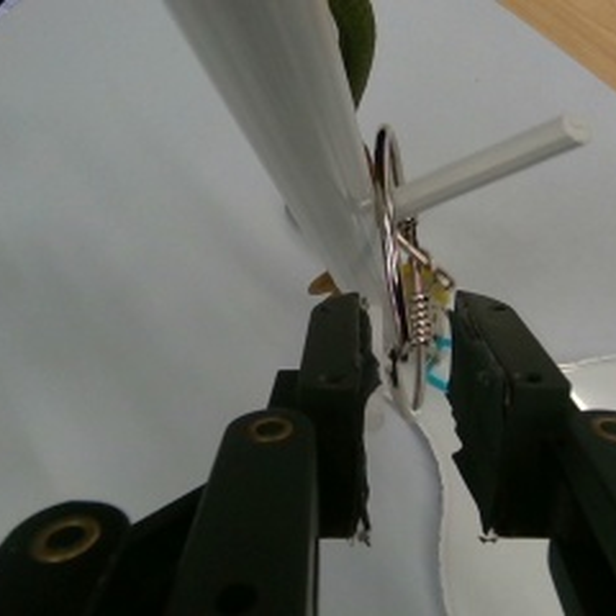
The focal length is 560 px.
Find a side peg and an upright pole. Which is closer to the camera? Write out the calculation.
Side peg: pixel (499, 160), depth ≈ 11.7 cm
Upright pole: pixel (293, 116), depth ≈ 8.8 cm
Compare the depths: 8.8 < 11.7
Closer to the camera: upright pole
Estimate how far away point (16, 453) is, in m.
0.286
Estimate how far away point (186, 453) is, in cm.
27.2
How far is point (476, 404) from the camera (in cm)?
8.9
